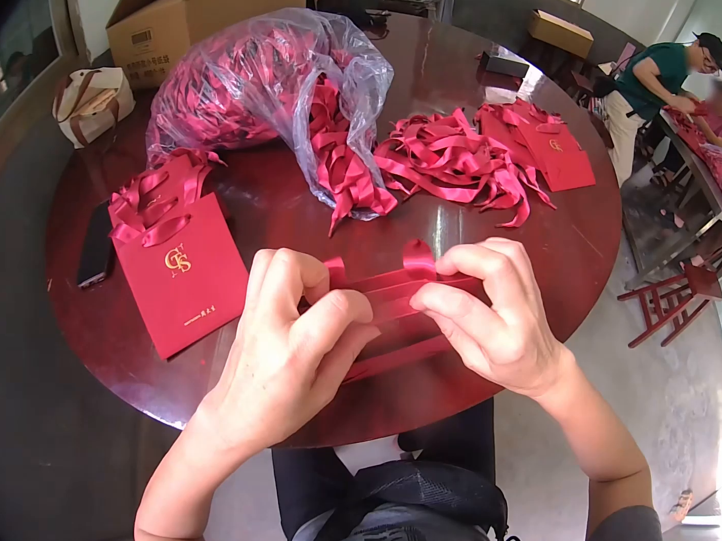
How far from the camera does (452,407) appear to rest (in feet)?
0.93

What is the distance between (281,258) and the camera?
0.15m

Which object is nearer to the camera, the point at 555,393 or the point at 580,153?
the point at 555,393

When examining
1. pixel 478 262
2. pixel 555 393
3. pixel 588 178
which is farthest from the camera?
pixel 588 178

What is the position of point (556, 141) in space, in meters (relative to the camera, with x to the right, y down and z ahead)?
(0.353, -0.250, 0.472)

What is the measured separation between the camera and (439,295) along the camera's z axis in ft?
0.59

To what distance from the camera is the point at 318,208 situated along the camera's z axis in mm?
417

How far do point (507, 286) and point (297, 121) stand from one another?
0.31 meters

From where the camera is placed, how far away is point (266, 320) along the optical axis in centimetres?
15.2

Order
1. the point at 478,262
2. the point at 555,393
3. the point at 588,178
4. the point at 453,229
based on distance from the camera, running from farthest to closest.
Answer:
the point at 588,178 > the point at 453,229 > the point at 555,393 > the point at 478,262

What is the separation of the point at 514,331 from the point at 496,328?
1.3cm

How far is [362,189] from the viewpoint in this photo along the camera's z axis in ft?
1.25

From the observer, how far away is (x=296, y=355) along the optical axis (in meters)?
0.15

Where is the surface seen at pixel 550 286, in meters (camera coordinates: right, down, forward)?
(0.246, 0.019, 0.360)

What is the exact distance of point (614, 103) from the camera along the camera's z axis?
3.298 feet

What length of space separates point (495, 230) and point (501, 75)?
0.60 m

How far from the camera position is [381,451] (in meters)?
0.93

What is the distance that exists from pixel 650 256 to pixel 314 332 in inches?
76.41

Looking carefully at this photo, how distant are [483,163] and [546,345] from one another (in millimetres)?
303

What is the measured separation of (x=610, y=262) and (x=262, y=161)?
57.1 cm

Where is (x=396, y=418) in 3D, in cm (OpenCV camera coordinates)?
(3.1, 14.4, 28.4)

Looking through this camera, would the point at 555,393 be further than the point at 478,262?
Yes
